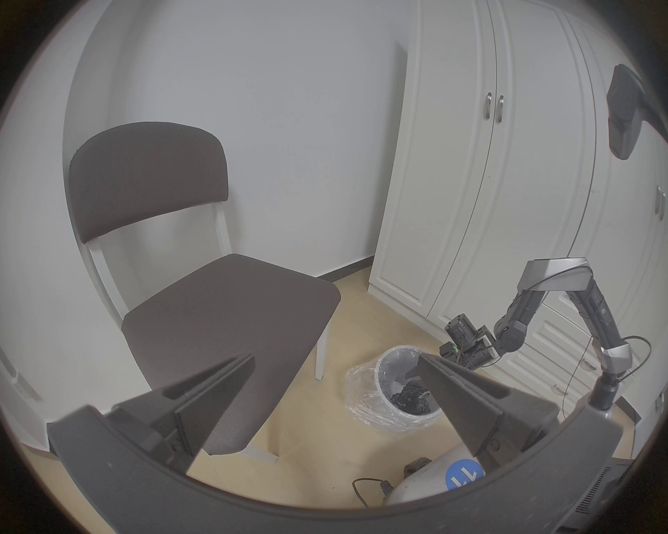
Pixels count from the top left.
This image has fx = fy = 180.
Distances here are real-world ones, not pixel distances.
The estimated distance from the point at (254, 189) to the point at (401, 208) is 646 mm.
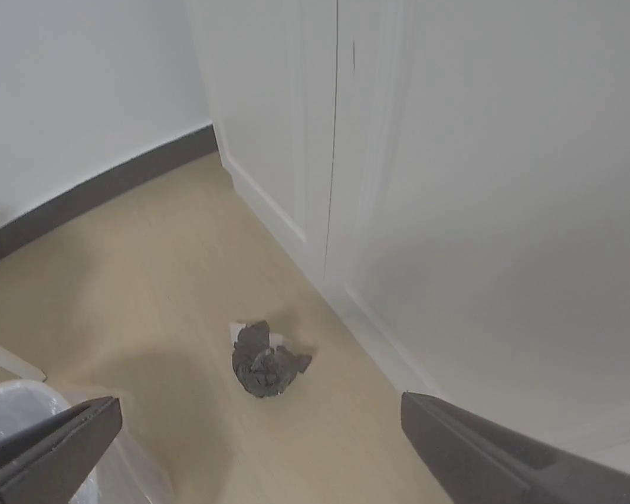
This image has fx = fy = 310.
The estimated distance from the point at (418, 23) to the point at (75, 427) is 252 mm.
